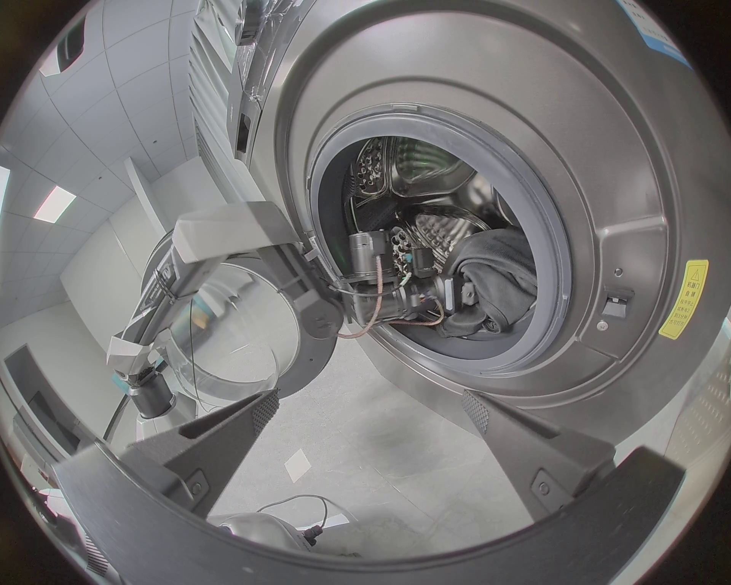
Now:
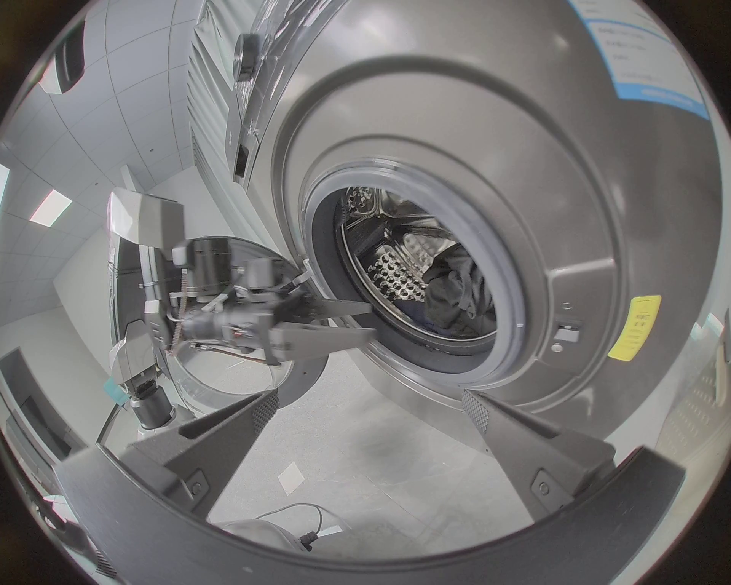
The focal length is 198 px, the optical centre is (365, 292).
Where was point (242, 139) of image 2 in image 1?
[244, 108]
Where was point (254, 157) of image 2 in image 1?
[256, 126]
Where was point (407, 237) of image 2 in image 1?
[419, 217]
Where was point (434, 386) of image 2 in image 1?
[450, 374]
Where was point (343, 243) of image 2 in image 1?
[353, 219]
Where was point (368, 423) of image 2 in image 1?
[376, 413]
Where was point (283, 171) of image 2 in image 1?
[287, 137]
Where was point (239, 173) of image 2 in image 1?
[241, 148]
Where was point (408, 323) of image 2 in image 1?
hidden
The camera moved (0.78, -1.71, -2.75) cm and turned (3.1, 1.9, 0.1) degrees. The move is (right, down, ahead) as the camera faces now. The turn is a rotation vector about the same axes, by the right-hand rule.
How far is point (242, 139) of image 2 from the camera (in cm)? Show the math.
In image 1: (244, 108)
Lens distortion: too large to triangulate
Depth by eye ≈ 21.5 cm
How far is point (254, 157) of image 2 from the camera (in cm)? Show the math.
In image 1: (256, 126)
Lens distortion: too large to triangulate
Depth by eye ≈ 23.7 cm
